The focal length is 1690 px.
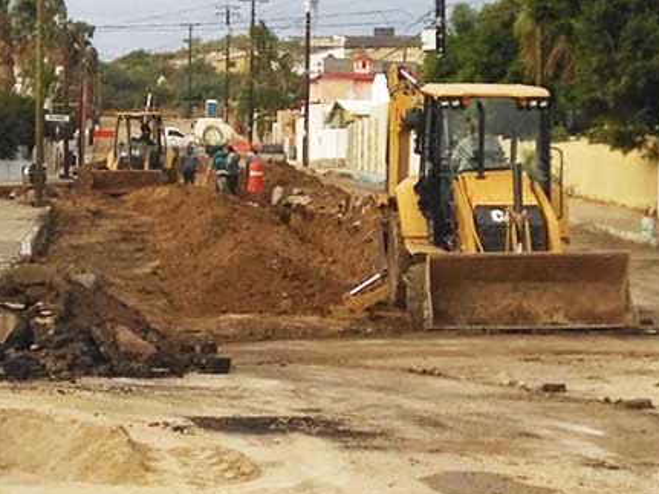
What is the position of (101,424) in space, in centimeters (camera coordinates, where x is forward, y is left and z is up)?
(1049, 141, -110)

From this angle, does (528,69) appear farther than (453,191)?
Yes

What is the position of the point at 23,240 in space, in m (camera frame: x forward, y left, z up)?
(31.21, 5.65, 0.11)

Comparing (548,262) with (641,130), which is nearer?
(548,262)

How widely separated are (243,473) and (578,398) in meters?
4.26

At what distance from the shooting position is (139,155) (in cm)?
5439

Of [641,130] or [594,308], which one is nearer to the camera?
[594,308]

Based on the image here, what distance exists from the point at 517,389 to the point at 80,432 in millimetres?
4749

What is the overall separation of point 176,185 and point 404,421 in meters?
36.7

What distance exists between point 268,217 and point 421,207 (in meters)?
19.9

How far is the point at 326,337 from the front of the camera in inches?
711

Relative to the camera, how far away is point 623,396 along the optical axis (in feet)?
43.6

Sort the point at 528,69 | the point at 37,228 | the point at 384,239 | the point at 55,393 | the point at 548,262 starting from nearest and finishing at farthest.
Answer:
the point at 55,393, the point at 548,262, the point at 384,239, the point at 37,228, the point at 528,69

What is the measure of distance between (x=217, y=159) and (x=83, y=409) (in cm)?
3989

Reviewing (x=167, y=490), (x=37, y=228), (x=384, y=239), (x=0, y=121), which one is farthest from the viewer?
(x=0, y=121)

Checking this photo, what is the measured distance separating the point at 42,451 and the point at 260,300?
12.1 metres

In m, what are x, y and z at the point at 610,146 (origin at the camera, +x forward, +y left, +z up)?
(39.54, -6.58, 2.36)

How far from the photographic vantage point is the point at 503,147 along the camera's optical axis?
63.0 ft

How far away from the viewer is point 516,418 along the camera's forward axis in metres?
12.0

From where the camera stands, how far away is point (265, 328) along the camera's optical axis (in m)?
18.5

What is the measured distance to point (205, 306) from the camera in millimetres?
21622

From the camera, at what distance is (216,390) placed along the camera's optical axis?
13.4 meters

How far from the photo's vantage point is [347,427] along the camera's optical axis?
37.9 ft
